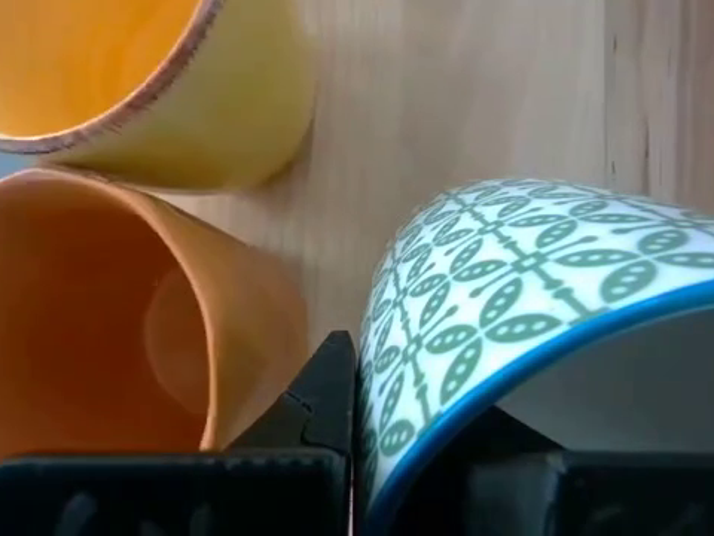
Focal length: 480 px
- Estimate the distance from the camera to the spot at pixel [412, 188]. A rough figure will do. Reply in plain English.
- The spot at pixel [412, 188] appears at a camera distance of 7 inches.
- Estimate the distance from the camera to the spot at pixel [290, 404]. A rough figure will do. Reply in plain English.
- The spot at pixel [290, 404] appears at a camera distance of 3 inches.
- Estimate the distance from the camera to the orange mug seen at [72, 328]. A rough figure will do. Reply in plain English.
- The orange mug seen at [72, 328] appears at a camera distance of 6 inches.
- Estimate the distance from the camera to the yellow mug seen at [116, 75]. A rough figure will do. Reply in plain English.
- The yellow mug seen at [116, 75] appears at a camera distance of 6 inches.
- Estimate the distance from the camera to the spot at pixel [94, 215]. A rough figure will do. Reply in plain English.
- The spot at pixel [94, 215] appears at a camera distance of 5 inches.
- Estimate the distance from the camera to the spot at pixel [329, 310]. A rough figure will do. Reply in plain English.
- The spot at pixel [329, 310] appears at a camera distance of 7 inches.
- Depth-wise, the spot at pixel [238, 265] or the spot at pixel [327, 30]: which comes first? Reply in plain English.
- Out of the spot at pixel [238, 265] and the spot at pixel [327, 30], closest to the camera is the spot at pixel [238, 265].
